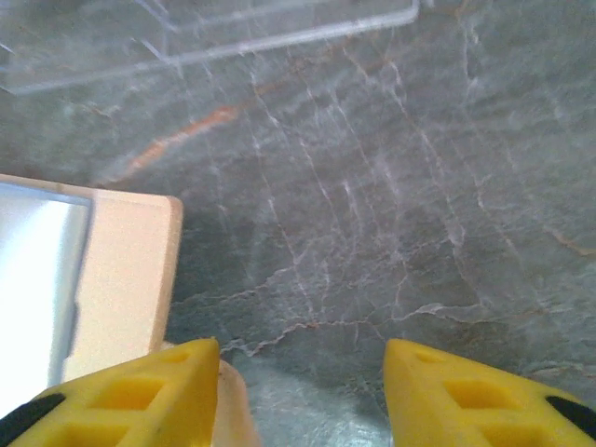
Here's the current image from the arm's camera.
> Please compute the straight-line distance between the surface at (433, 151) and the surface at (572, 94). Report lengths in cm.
~3.8 cm.
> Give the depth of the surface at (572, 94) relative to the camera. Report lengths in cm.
~9.8 cm.
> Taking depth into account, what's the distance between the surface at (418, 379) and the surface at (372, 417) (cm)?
~4.7 cm.
